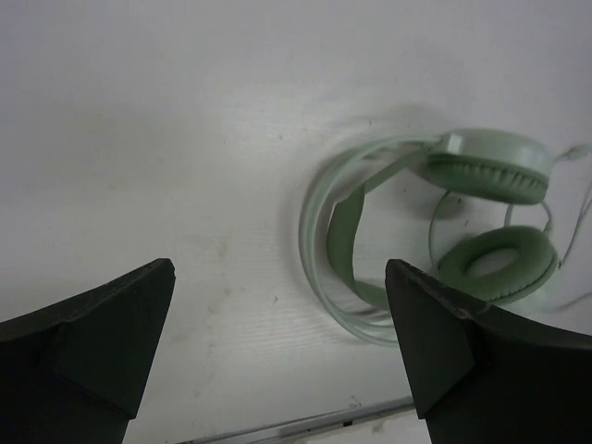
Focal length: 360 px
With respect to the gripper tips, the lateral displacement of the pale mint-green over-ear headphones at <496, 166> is sixteen centimetres to the right.
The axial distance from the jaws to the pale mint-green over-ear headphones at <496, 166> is thirteen centimetres.
